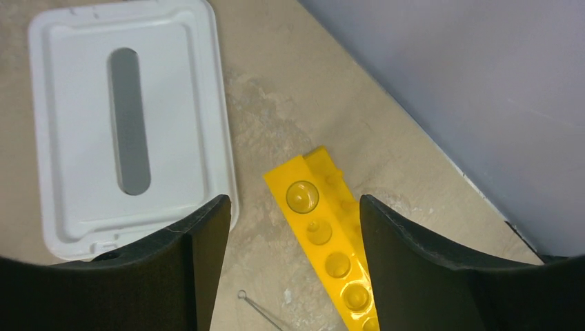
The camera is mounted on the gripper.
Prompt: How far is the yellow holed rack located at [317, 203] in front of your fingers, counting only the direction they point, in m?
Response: 0.056

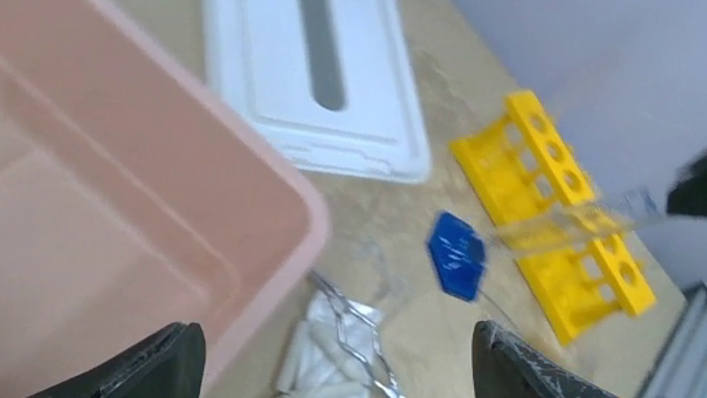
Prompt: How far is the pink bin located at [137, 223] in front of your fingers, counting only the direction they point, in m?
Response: 0.204

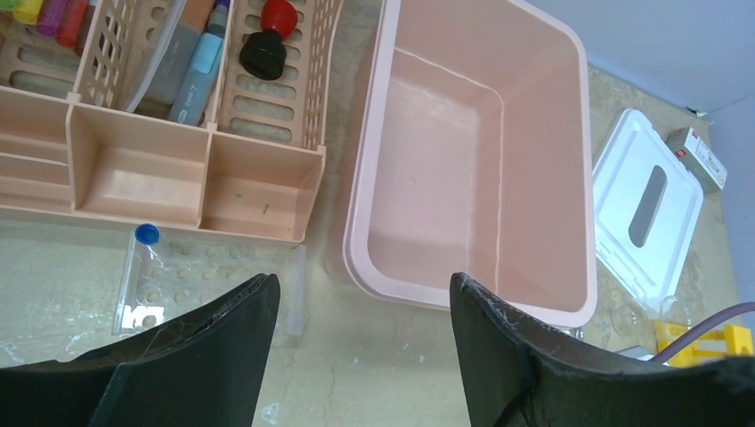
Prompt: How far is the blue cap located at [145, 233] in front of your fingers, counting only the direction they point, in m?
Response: 0.074

